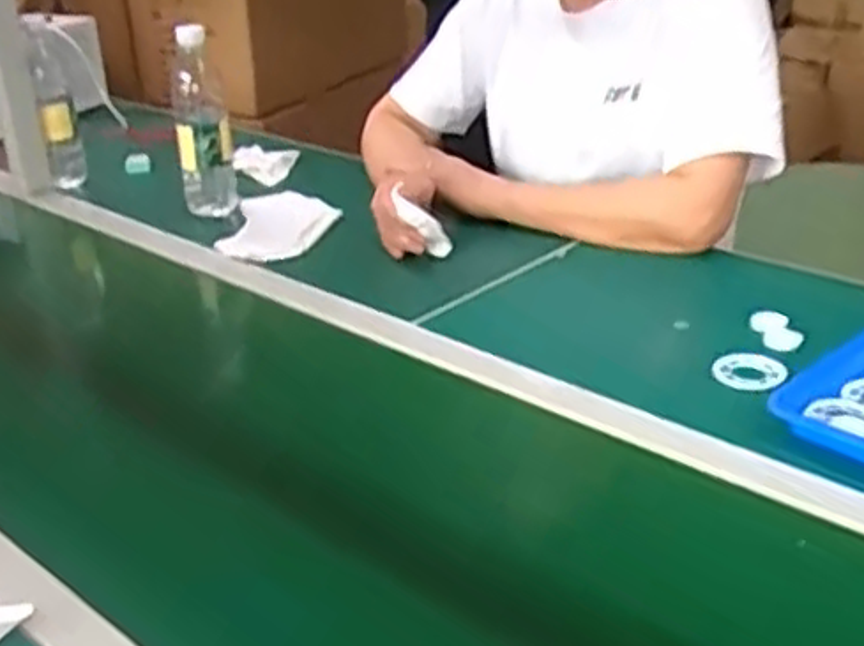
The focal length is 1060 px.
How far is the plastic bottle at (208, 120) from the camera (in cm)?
133.7
